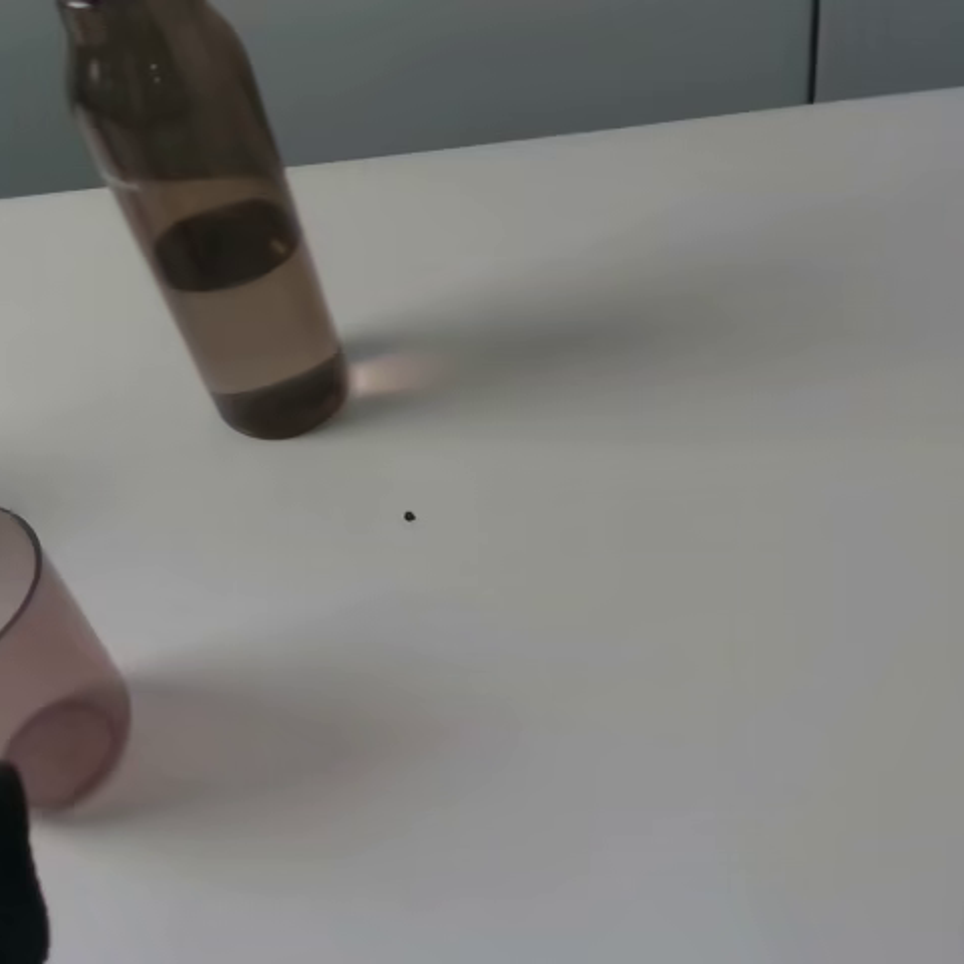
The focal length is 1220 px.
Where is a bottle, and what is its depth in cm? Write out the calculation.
Pixel: (167, 109)
Edges: (133, 232), (285, 181)
Span in the image = sqrt((285 - 133)^2 + (232 - 181)^2) = 160 px
Physical span ≈ 6.1 cm
Distance from the camera = focal length * physical span / span in the image = 1220 * 6.1 / 160 = 46.5 cm
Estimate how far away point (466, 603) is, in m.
0.461
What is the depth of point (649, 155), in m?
0.657
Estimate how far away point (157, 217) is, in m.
0.455
